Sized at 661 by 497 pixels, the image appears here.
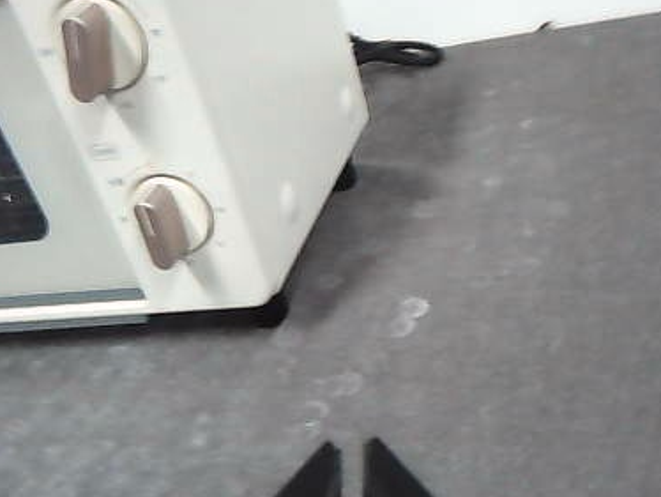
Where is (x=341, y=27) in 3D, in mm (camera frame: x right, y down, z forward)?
(7, -132, 479)

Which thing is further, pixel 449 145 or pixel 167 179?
pixel 449 145

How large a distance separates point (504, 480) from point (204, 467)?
119 mm

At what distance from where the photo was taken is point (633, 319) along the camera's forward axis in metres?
0.331

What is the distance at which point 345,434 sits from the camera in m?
0.314

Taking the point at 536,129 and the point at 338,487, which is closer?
the point at 338,487

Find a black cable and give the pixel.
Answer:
(391, 50)

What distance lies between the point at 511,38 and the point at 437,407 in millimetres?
459

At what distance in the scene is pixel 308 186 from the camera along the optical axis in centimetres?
40.7

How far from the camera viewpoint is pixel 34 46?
315 mm

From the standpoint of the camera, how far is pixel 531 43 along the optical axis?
0.661 metres

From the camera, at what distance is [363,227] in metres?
0.459

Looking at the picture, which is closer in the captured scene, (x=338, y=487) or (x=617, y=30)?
(x=338, y=487)

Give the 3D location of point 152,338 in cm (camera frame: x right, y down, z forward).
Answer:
(-9.1, 4.6, 41.0)

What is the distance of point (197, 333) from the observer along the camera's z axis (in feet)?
1.322

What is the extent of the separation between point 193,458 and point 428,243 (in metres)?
0.173

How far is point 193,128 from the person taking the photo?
0.316m

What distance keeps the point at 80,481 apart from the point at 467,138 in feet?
1.072
